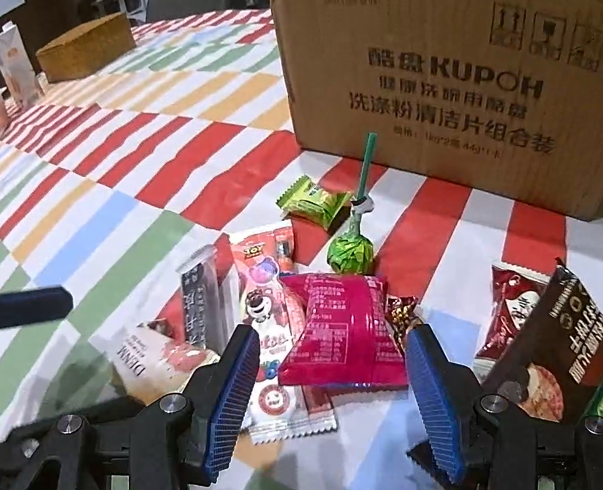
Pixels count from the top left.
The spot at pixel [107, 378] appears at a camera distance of 0.181 metres.
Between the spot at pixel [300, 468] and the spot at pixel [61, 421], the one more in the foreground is the spot at pixel [61, 421].
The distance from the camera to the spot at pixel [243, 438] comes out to 0.152 metres.
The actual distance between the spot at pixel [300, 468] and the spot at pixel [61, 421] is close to 0.107 metres.
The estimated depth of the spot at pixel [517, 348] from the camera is 0.130 metres.
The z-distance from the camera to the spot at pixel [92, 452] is 0.066 metres.
